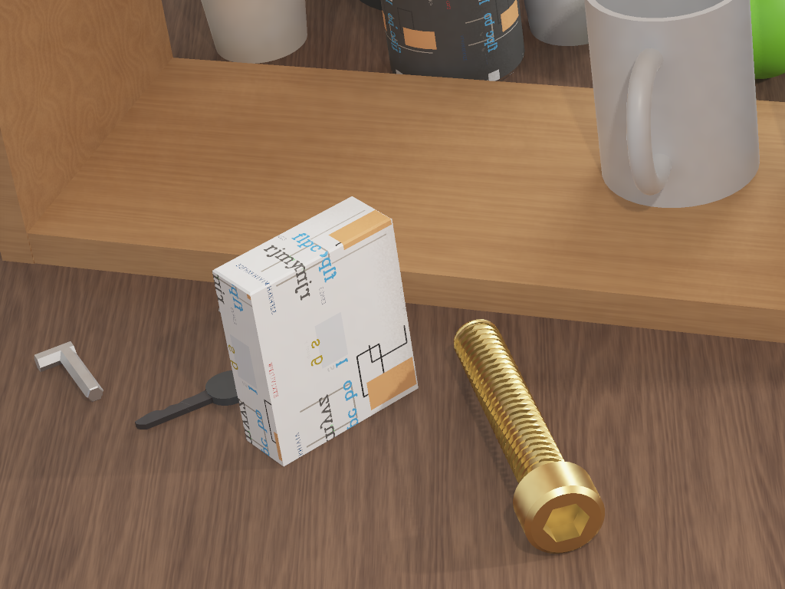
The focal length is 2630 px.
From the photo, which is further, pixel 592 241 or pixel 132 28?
pixel 132 28

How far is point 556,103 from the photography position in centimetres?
121.5

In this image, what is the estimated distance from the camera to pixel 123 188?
1203mm

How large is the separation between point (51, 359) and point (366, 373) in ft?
0.492

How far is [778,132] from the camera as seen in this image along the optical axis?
116.9 centimetres

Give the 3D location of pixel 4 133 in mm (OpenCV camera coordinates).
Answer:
(-170, -70, 1154)

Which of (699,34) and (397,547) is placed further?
(699,34)

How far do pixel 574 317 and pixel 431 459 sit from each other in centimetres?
10.4

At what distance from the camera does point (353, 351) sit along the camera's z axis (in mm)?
1041

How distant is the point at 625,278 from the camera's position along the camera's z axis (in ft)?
3.579

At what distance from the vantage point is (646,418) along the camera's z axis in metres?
1.037

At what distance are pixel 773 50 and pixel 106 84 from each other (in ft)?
1.021

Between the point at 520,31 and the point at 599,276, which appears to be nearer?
the point at 599,276

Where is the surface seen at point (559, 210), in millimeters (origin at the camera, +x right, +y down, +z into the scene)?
(72, -36, 1140)

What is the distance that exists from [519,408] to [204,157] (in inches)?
10.51

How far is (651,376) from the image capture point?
1060 mm

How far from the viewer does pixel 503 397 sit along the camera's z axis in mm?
1019
